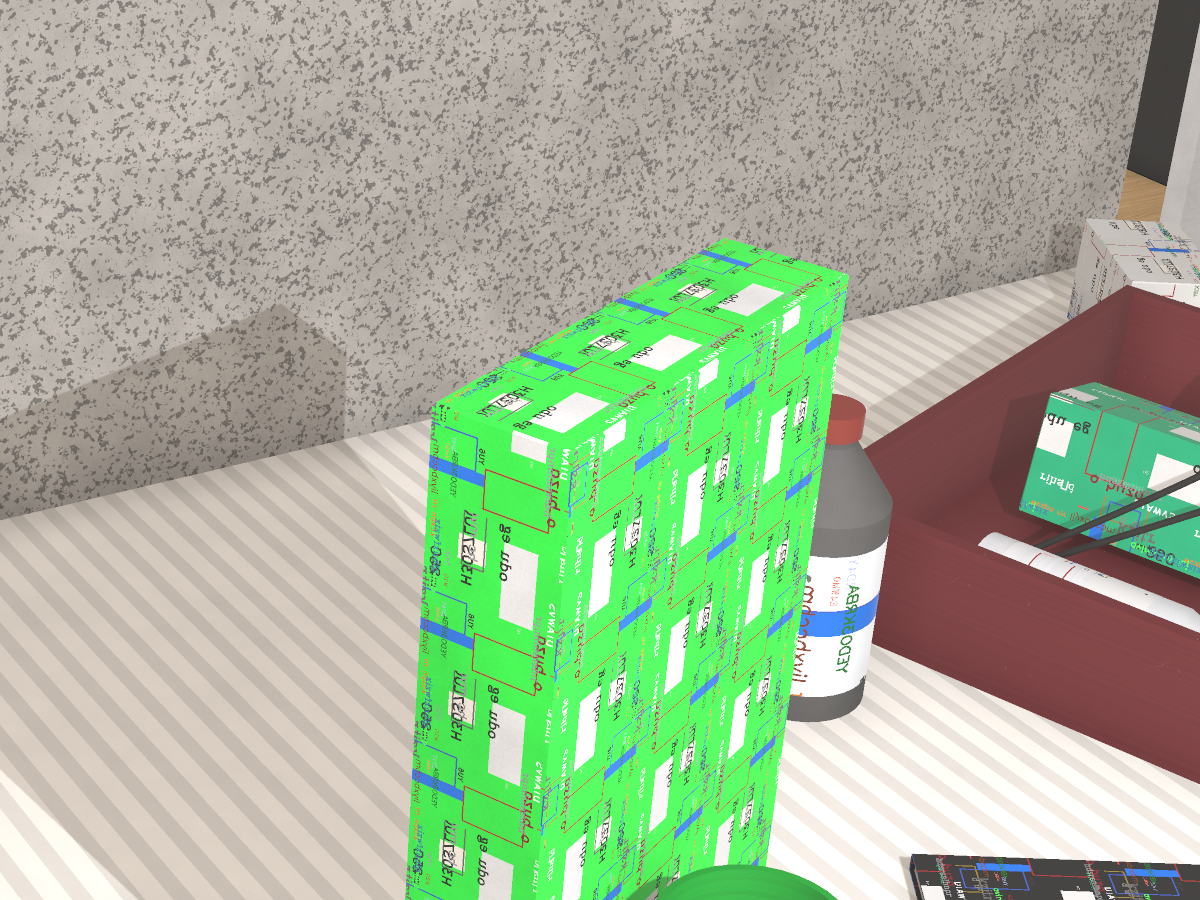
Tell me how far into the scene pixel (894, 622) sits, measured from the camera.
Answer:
1.23 metres.
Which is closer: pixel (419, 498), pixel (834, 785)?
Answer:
Pixel (834, 785).
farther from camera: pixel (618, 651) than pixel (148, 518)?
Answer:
No.
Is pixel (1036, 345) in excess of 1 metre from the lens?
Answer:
Yes.
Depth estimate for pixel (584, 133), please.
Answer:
1.42 metres.
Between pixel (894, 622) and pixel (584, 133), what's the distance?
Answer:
0.38 metres.
